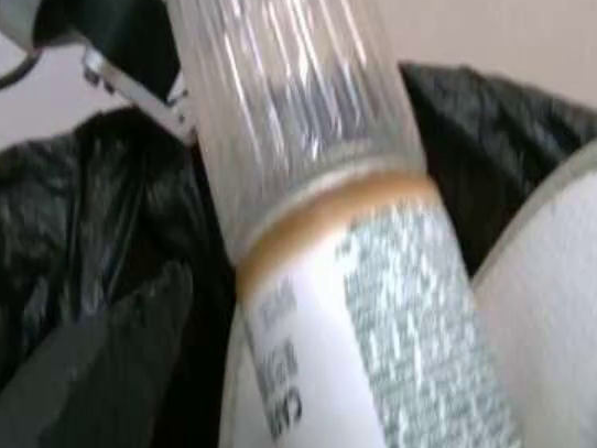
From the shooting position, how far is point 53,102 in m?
0.85

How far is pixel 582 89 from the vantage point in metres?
0.63

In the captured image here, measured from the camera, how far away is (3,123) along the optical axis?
32.09 inches

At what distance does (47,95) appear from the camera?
84.7 centimetres
